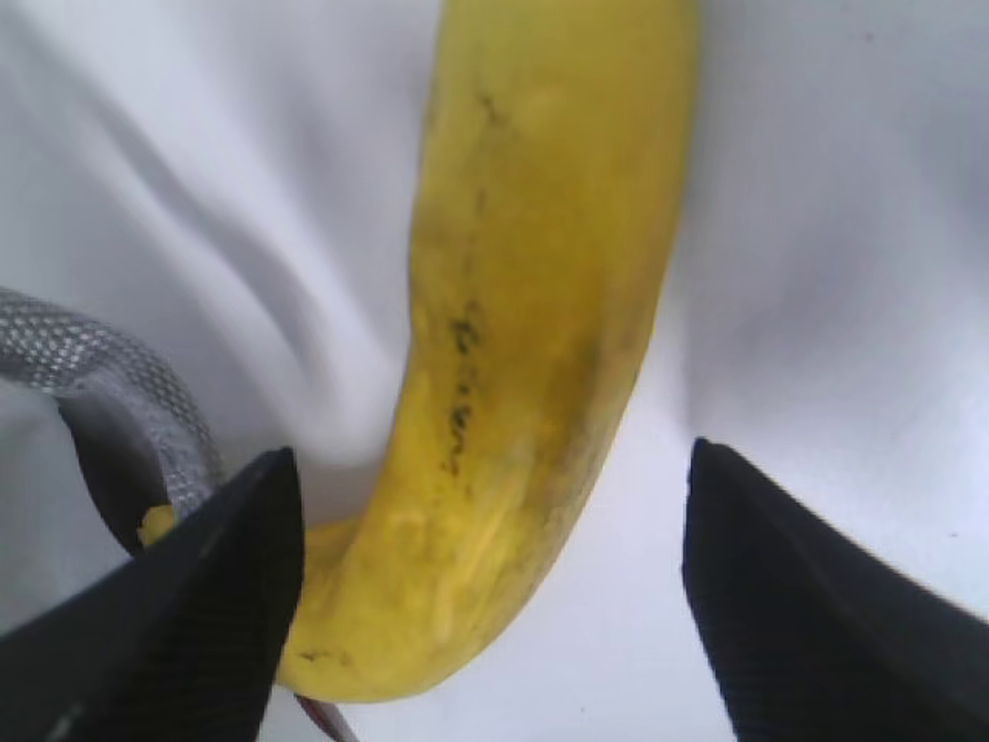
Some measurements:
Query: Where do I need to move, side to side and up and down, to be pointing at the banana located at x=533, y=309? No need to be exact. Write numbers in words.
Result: Right one centimetre / up three centimetres.
